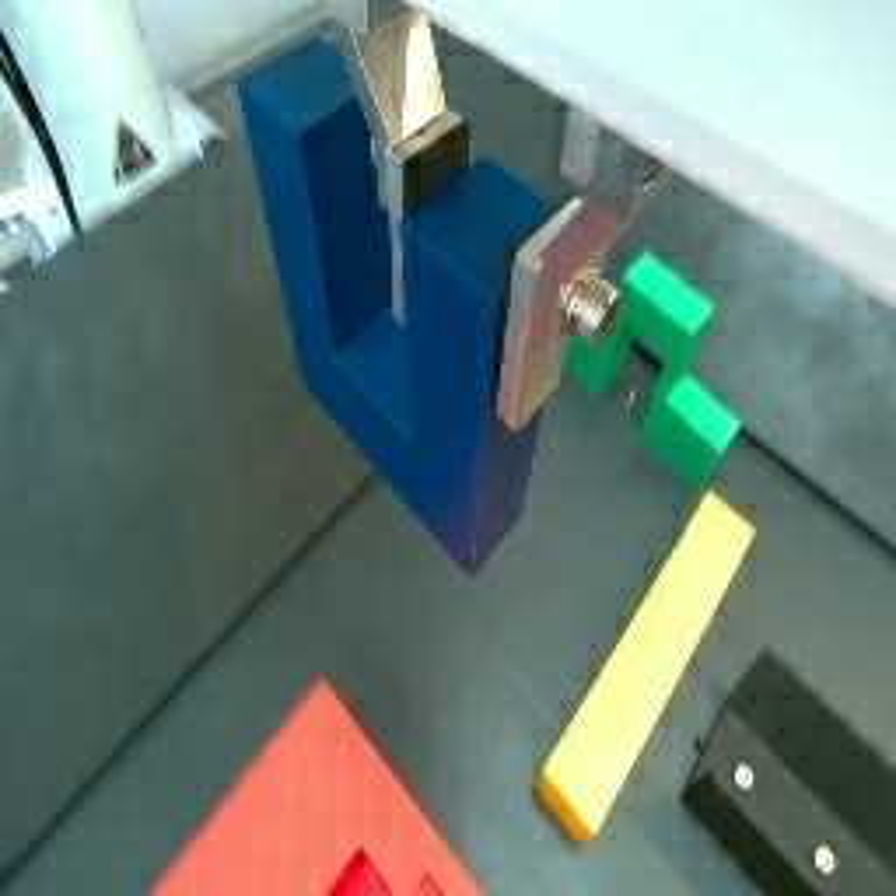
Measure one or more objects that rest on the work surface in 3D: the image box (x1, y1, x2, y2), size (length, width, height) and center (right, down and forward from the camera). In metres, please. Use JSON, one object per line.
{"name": "green block", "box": [640, 374, 742, 486], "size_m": [0.061, 0.034, 0.050], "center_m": [0.190, -0.009, 0.441]}

